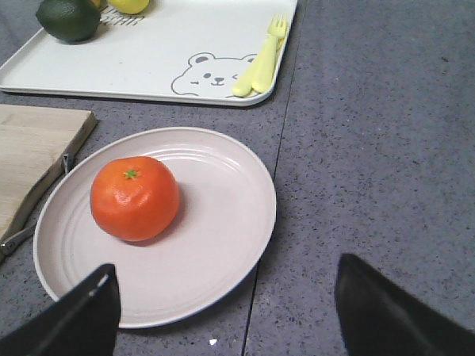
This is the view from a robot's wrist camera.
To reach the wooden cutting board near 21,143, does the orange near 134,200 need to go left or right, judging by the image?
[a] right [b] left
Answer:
[b]
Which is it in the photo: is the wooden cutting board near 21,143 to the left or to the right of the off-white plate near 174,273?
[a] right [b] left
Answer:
[b]
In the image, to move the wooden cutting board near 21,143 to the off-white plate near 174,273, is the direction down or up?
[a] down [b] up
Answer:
[a]
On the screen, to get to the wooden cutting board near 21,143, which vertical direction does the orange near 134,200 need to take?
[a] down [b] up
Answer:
[b]
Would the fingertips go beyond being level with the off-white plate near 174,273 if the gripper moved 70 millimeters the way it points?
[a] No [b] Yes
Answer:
[a]
